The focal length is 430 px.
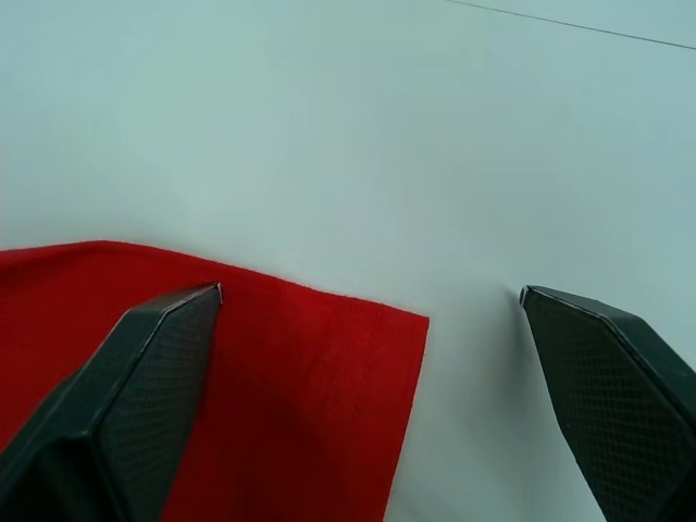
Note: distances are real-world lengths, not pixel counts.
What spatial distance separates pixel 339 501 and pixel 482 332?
0.048m

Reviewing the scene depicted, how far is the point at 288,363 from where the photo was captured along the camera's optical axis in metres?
0.093

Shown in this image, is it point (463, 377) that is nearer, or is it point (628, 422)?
point (628, 422)

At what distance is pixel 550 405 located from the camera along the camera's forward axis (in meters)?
0.095

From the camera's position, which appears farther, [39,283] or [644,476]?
[39,283]

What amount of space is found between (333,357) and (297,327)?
1.1 cm

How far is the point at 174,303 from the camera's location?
0.075 m

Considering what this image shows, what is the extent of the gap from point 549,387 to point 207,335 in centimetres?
6.9

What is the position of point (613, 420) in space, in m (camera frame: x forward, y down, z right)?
(0.067, 0.025, 0.042)

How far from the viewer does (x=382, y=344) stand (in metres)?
0.098

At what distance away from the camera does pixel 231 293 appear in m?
0.102

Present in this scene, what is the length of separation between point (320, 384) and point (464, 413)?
3.2 centimetres

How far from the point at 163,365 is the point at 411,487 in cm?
5.4

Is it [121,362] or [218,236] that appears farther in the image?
[218,236]

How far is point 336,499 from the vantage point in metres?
0.084

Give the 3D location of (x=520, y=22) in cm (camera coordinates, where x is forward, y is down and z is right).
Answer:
(16.3, -9.0, 6.6)

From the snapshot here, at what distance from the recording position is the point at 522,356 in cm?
10.0

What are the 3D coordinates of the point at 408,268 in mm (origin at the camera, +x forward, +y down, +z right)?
(106, 2, 15)

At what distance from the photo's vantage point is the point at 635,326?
6.8cm

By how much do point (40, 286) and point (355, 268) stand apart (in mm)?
72

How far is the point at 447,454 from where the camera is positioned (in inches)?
3.47
